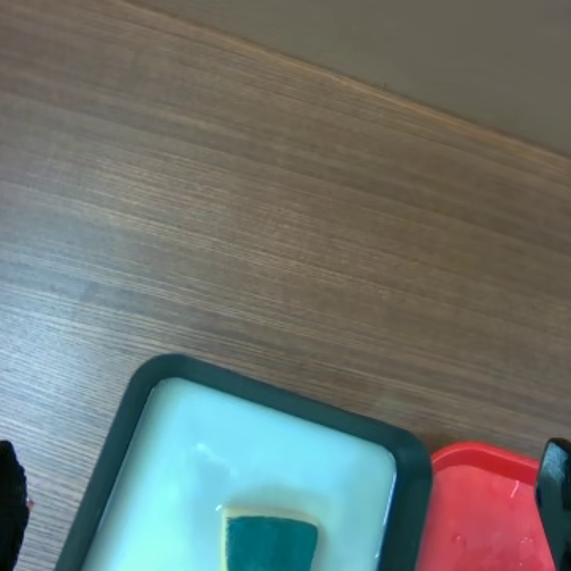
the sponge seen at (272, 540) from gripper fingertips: 222 mm
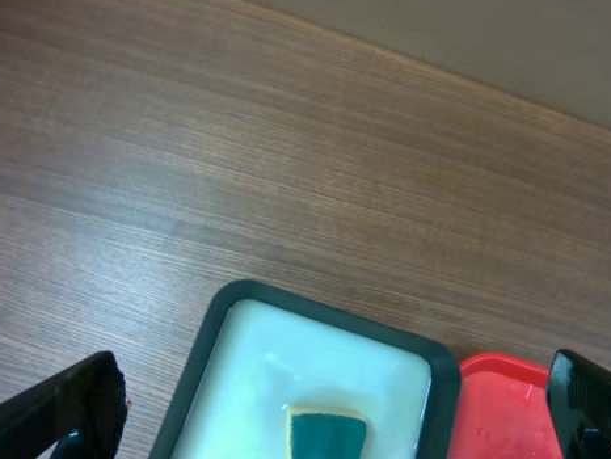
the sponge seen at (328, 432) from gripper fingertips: 221 mm
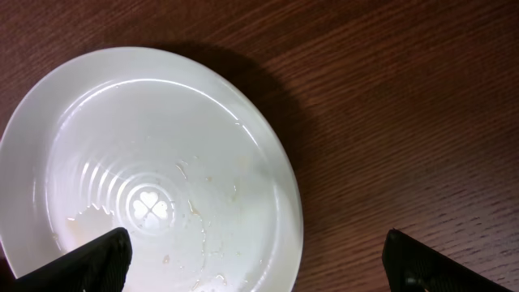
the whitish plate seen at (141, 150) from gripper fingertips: 95 mm
